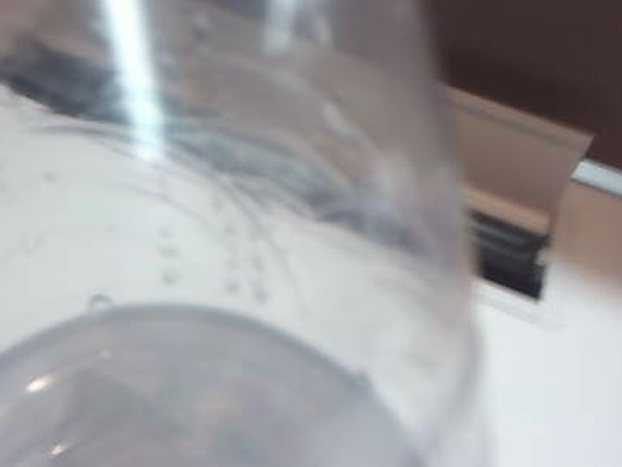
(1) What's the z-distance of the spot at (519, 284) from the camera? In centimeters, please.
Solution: approx. 39.6 centimeters
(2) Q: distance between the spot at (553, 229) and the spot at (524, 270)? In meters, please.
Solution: approx. 0.052 meters
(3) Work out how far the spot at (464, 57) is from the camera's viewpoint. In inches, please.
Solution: approx. 17.6 inches
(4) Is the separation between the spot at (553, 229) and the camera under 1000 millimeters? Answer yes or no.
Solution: yes
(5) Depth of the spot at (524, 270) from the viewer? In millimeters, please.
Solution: approx. 406 millimeters
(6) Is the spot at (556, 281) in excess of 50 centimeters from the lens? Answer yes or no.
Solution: no
